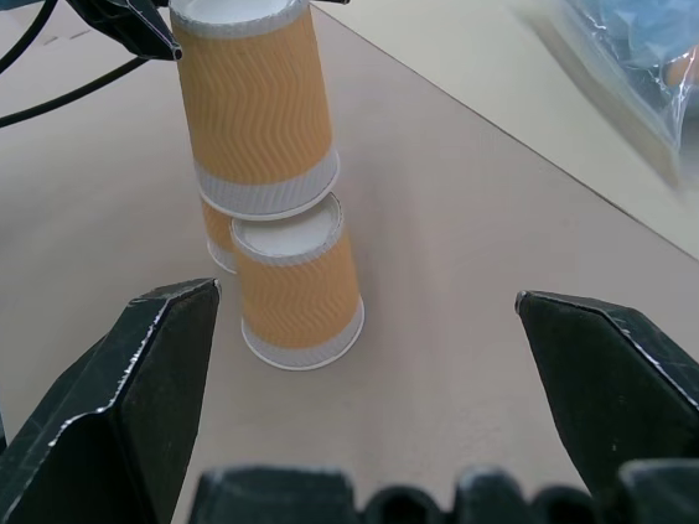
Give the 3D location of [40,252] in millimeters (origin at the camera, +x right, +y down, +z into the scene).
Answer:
(-202, -7, 313)

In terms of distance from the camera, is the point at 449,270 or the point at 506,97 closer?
the point at 449,270

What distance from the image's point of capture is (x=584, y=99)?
1.421ft

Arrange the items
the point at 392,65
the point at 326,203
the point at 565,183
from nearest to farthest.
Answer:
the point at 326,203 → the point at 565,183 → the point at 392,65

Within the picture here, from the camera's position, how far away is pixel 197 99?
0.184 m

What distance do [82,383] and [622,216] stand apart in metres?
0.361

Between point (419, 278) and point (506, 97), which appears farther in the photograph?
point (506, 97)

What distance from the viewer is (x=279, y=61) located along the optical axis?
0.175 meters

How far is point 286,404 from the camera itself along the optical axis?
25.2 cm

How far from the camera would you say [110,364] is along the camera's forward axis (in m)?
0.061

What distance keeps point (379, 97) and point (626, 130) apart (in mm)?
203

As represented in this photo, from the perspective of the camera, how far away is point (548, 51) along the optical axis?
483mm

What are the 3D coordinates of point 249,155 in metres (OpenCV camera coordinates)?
(-0.039, -0.042, 0.192)

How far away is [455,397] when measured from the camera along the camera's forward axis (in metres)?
0.256

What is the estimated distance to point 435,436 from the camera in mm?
243

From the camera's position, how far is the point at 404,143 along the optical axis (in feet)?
1.285

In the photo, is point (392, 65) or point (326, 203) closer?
point (326, 203)

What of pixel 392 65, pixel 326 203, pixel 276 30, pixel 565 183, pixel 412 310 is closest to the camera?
pixel 276 30

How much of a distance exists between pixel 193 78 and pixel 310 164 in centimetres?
5.5

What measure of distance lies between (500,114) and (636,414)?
1.273ft

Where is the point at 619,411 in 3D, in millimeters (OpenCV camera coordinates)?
(39, 22, 71)

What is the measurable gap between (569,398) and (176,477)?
0.215 ft

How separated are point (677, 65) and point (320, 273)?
1.039ft
